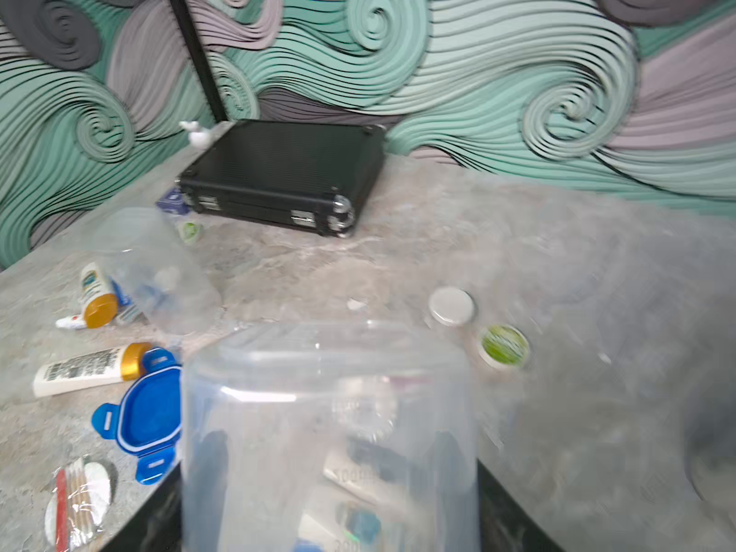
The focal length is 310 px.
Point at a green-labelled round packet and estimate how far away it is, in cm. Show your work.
Location: (505, 347)
Opposite edges: (479, 346), (529, 346)
Apparent size = 529 − 479 = 50 px
Real size ≈ 5.1 cm
Distance = focal length × real size ÷ apparent size = 310 × 5.1 ÷ 50 = 31.6 cm
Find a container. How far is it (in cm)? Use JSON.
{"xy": [146, 259], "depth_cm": 30.1}
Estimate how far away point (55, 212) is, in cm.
59.5
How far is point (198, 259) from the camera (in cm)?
46.4
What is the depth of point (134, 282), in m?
0.316
